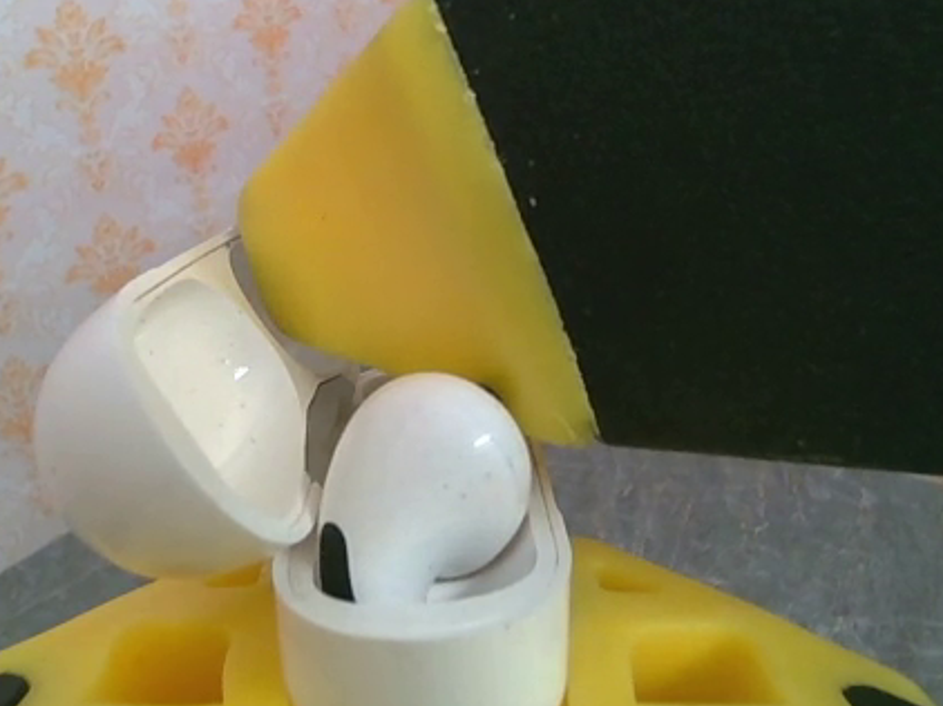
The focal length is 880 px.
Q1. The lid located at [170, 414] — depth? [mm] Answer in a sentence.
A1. The lid located at [170, 414] has a depth from the camera of 63 millimeters.

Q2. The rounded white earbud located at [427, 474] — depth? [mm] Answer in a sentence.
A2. The rounded white earbud located at [427, 474] has a depth from the camera of 60 millimeters.

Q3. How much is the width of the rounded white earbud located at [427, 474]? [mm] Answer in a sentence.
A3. The width of the rounded white earbud located at [427, 474] is 15 millimeters.

